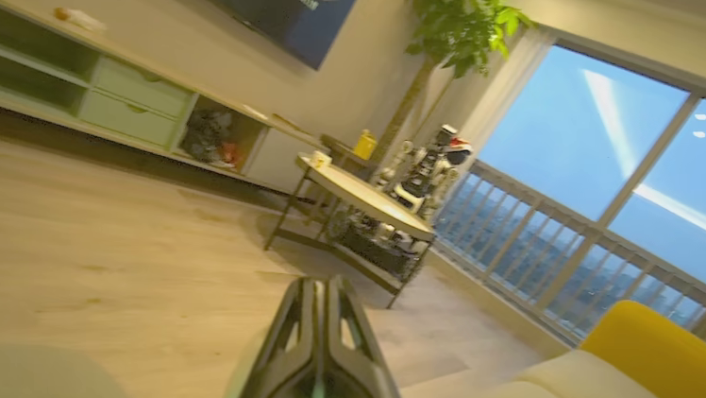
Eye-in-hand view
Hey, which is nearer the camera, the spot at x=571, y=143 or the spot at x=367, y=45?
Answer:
spot at x=367, y=45
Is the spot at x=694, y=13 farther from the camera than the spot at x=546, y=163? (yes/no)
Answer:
No
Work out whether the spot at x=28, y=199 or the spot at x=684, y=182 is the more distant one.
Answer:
spot at x=684, y=182
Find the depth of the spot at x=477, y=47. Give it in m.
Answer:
3.4
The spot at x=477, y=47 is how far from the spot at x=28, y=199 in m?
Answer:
2.9
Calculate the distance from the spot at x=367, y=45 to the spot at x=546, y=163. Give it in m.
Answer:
1.8
